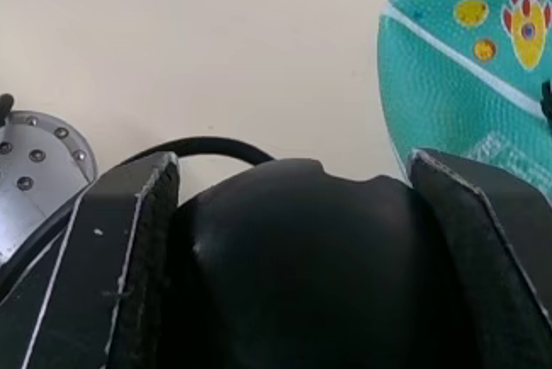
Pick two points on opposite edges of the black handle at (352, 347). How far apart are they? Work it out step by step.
Physical size ≈ 3.5 cm
Edges: (162, 342), (476, 351)
Size in the image = √((476 - 162)² + (351 - 342)²) = 314 px
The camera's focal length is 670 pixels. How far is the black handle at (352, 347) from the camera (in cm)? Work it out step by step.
Distance from the camera = focal length · physical size / size in the image = 670 · 3.5 / 314 = 7.5 cm
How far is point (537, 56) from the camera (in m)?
0.23
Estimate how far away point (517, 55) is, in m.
0.23
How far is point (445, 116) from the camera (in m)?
0.25
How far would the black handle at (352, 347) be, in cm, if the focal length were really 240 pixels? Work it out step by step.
Distance from the camera = focal length · physical size / size in the image = 240 · 3.5 / 314 = 2.7 cm
